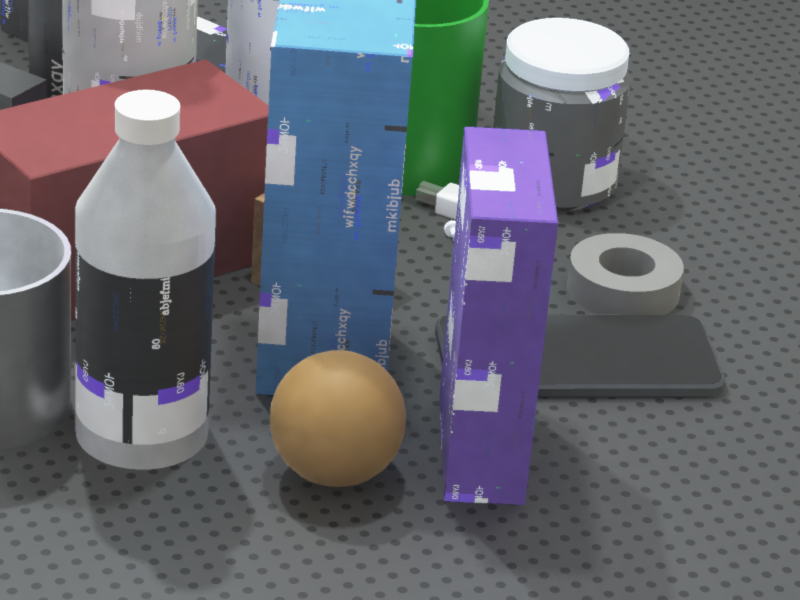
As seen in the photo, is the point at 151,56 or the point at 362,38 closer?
the point at 362,38

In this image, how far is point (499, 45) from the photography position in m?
1.65

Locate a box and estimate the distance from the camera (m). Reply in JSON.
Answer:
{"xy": [496, 314], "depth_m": 1.148}

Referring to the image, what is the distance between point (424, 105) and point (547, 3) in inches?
12.06

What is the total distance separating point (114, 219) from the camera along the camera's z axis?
1.14 m

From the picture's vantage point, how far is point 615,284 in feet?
4.45

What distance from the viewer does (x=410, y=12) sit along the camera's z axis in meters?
1.21

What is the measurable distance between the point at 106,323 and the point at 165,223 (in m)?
0.06

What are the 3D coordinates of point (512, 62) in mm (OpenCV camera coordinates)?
(65, -138, 1429)

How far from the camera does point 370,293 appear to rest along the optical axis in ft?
4.06

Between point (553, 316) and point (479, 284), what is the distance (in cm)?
21.0

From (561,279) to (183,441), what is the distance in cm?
28.1

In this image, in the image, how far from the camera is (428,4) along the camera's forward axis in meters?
1.49

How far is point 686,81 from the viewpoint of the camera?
1.62 metres

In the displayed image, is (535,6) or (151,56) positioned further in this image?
(535,6)

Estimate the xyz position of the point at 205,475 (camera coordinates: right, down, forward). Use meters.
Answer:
(-0.096, 0.086, 1.210)

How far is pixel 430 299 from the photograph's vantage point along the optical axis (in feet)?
4.48

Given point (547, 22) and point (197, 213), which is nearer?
point (197, 213)
